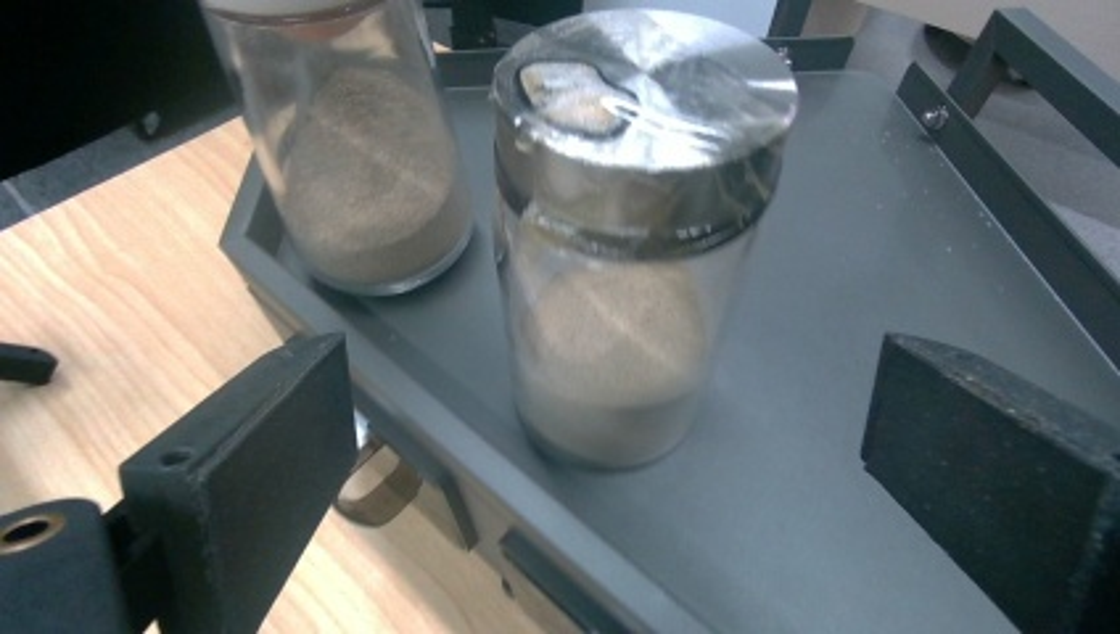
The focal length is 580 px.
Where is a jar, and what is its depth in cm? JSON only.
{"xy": [328, 59], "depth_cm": 14.2}
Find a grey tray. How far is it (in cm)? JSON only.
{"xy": [743, 537], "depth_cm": 15.4}
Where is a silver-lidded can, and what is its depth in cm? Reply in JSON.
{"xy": [648, 99], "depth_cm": 10.2}
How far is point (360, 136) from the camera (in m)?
0.16
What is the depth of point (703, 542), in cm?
15.3
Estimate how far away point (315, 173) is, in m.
0.17
